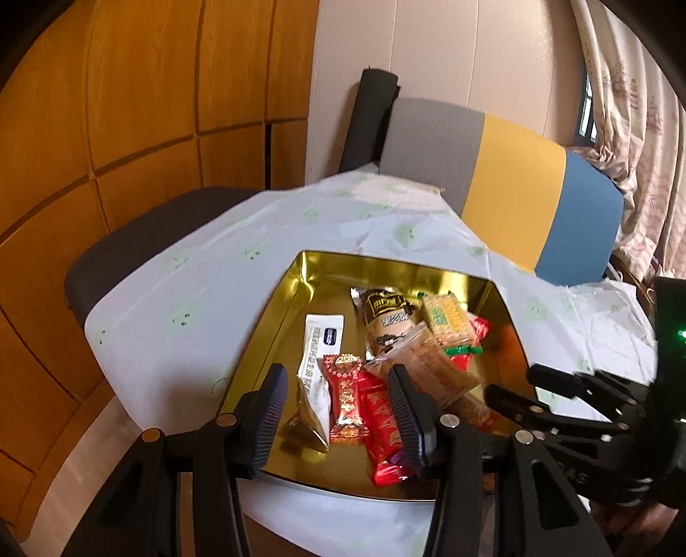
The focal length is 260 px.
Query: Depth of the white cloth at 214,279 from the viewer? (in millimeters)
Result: 364 mm
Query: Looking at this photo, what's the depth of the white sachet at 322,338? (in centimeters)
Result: 28.4 cm
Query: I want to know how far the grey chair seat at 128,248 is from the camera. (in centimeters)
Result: 42.1 cm
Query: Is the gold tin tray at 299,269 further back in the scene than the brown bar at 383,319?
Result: yes
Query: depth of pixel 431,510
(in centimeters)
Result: 15.7 cm
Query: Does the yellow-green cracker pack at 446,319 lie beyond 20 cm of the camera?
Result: yes
